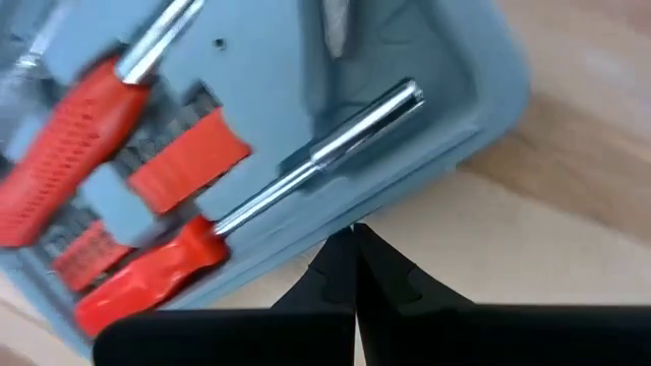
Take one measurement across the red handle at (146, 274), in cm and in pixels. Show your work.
Real span ≈ 2.0 cm
Opposite edges: (135, 259), (165, 301)
Apparent span = √((165 − 135)² + (301 − 259)²) = 52 px
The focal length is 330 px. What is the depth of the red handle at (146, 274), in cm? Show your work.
Distance from the camera = focal length × real span / apparent span = 330 × 2.0 / 52 = 12.7 cm
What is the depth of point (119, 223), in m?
0.125
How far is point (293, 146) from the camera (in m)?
0.104
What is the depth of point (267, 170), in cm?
10.8
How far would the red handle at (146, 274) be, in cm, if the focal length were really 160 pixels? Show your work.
Distance from the camera = focal length × real span / apparent span = 160 × 2.0 / 52 = 6.2 cm
